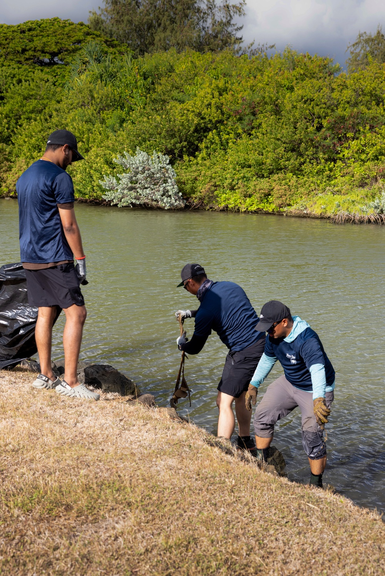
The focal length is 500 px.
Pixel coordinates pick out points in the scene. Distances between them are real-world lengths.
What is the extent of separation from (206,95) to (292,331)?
35203 millimetres

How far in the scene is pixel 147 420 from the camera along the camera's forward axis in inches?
165

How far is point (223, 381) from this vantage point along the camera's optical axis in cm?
462

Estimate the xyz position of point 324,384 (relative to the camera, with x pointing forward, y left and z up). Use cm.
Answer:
(381, -101, -74)

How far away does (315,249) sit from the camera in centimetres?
1669

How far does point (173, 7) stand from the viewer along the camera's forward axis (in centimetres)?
6438

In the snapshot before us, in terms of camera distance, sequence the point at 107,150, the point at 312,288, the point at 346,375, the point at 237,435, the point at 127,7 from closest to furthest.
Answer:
the point at 237,435, the point at 346,375, the point at 312,288, the point at 107,150, the point at 127,7

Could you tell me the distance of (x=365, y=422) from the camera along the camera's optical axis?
527 cm

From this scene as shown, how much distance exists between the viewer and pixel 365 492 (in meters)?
4.04

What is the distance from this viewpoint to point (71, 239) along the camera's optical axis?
436 centimetres

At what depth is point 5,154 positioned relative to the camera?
1800 inches

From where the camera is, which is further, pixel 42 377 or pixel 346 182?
pixel 346 182

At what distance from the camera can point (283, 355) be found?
4.11 meters

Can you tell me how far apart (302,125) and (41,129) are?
26.6 meters

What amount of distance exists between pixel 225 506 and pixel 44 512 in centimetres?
101

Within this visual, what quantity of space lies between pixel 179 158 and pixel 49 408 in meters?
33.8

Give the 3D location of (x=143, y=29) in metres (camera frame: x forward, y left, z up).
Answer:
(64.81, 6.44, 33.70)

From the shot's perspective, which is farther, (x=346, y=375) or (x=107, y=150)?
(x=107, y=150)

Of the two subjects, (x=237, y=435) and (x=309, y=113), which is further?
(x=309, y=113)

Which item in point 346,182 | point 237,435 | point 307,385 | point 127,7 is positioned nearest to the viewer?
point 307,385

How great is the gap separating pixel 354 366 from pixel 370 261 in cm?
867

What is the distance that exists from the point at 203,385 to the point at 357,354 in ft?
8.18

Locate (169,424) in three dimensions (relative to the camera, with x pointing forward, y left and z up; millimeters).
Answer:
(4148, 188, -1139)
